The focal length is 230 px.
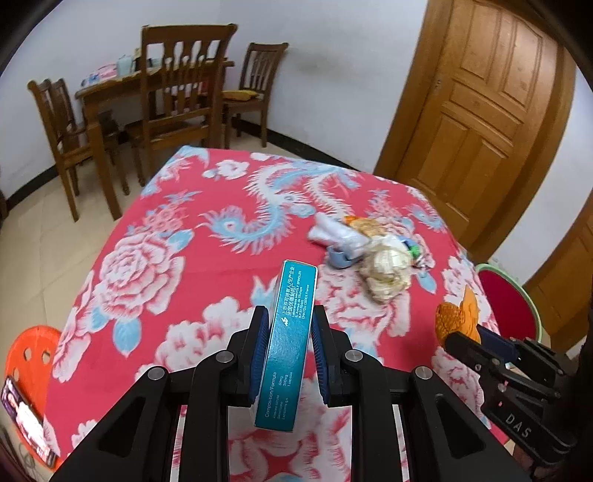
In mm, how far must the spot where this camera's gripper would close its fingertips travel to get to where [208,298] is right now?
111

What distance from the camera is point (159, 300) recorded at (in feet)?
0.634

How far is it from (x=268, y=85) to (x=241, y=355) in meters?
1.828

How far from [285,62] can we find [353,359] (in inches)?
76.18

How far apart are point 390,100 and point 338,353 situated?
58.17 inches

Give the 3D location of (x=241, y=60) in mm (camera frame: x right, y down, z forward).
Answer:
(-430, -1676, 1420)

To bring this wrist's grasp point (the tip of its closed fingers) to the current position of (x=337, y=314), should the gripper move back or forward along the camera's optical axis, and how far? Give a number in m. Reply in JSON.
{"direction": "forward", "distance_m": 0.089}

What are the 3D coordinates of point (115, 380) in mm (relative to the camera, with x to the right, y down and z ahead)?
(-152, 110, 130)

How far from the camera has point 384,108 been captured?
1102 millimetres

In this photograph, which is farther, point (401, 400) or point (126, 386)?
point (126, 386)

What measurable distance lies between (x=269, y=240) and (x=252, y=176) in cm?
15.3

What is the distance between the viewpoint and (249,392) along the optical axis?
0.215ft

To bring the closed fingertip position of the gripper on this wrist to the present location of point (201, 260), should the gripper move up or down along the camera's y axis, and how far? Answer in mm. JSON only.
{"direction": "up", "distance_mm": 28}

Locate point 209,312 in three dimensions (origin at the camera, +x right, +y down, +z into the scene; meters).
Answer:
(-0.076, 0.054, 0.198)

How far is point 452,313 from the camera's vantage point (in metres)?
0.139

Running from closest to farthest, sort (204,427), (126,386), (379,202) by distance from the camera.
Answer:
1. (204,427)
2. (126,386)
3. (379,202)

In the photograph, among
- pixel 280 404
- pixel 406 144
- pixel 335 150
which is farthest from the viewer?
pixel 335 150

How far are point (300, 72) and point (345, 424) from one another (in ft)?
6.100

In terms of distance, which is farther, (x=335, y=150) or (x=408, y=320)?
(x=335, y=150)

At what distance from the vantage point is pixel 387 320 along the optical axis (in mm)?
223

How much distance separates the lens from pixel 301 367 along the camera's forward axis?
0.309 ft

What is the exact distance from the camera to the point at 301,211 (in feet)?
1.056

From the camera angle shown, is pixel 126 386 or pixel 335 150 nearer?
pixel 126 386

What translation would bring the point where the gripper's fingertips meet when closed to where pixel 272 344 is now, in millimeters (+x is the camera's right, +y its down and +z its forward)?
(-8, 6, -32)

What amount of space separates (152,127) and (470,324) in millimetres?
1113

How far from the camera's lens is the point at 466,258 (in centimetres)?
32.2

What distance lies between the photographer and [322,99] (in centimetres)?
132.5
